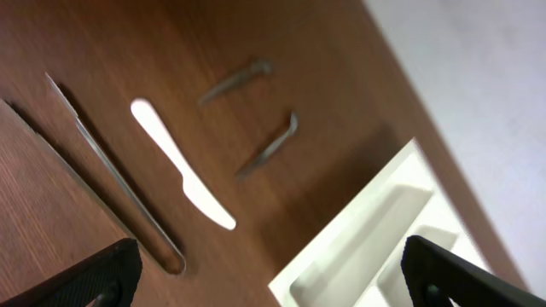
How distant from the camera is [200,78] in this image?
1.126 ft

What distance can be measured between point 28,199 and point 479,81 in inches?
26.09

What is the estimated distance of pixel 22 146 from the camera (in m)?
0.243

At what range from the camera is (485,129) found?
1.720 ft

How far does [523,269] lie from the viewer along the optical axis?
59.6cm

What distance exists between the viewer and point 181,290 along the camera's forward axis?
0.276 metres

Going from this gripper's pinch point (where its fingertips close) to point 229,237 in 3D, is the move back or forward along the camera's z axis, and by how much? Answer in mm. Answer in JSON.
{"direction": "forward", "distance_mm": 217}

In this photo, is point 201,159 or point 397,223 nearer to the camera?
point 201,159

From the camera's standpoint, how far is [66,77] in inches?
10.70

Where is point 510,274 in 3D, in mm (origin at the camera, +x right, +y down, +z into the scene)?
(499, 253, 578)

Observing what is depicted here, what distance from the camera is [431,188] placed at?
443 millimetres

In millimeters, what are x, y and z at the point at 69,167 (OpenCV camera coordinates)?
(-189, 12, 254)

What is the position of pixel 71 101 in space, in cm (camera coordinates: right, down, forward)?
(-19.9, -5.2, 26.9)

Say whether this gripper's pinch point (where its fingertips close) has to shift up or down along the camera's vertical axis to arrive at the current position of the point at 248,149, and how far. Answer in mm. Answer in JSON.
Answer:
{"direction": "up", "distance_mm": 40}

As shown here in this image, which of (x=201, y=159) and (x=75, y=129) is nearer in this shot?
(x=75, y=129)

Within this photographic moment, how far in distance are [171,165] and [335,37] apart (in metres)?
0.364

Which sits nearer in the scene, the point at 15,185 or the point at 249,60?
the point at 15,185

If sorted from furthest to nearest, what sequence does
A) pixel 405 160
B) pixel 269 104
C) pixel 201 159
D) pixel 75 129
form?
pixel 405 160, pixel 269 104, pixel 201 159, pixel 75 129

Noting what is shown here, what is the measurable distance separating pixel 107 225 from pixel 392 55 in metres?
0.573

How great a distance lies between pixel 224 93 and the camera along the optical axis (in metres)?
0.354

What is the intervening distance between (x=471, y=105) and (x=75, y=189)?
0.634m

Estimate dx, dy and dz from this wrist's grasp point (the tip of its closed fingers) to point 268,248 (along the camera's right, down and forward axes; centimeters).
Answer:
(-0.6, 7.9, 23.6)

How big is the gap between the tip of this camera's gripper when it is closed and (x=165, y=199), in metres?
0.225

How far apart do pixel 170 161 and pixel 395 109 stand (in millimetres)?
420

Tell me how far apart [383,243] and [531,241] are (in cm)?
41.4

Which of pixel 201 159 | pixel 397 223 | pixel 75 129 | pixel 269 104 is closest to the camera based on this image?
pixel 75 129

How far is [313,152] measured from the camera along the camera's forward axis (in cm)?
40.2
